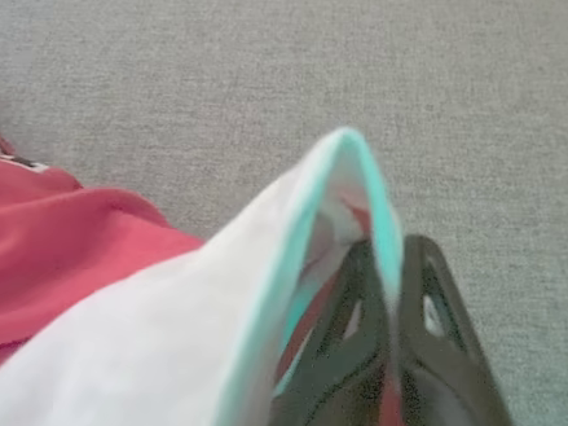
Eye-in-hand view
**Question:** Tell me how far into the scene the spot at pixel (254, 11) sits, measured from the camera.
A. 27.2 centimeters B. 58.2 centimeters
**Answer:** A.

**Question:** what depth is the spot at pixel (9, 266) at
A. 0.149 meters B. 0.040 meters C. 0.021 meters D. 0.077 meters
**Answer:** A.

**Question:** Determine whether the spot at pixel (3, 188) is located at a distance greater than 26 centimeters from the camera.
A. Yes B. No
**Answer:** B.

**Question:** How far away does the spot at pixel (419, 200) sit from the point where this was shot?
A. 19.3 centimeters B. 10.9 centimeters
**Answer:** A.

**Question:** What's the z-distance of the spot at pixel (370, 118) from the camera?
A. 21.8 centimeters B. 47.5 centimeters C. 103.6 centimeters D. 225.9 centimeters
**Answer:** A.

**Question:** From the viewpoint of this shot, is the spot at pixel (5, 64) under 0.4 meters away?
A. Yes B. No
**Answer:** A.

